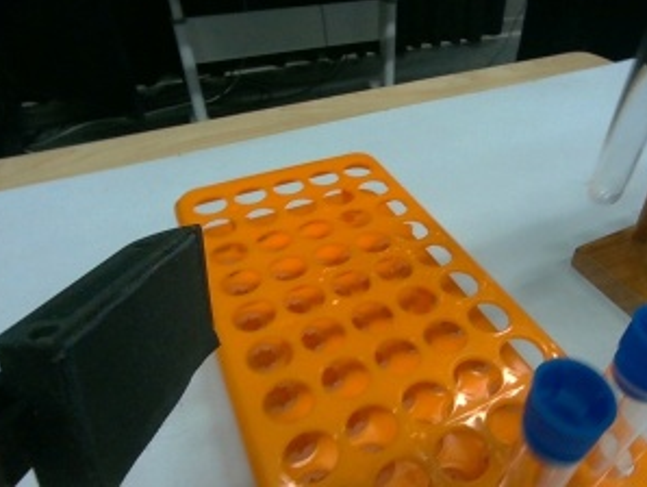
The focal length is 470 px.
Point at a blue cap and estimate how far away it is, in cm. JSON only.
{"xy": [569, 414], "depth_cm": 9.0}
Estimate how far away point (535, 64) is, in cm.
65.8
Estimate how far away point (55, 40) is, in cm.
147.1
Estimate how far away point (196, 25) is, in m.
1.546
